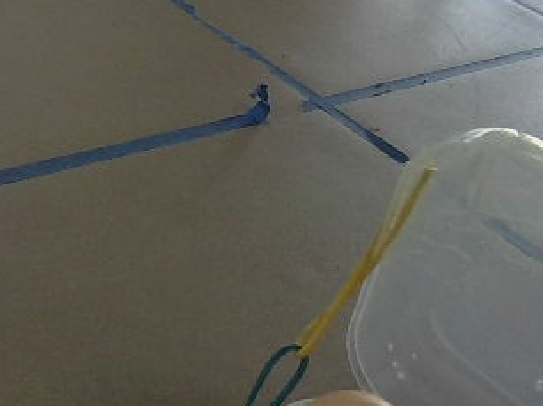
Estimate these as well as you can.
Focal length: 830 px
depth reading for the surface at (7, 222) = 34.6 centimeters
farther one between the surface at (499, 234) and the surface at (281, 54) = the surface at (281, 54)
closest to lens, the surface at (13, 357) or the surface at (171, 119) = the surface at (13, 357)
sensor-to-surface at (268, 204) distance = 41.1 centimeters
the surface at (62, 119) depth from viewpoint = 42.3 centimeters
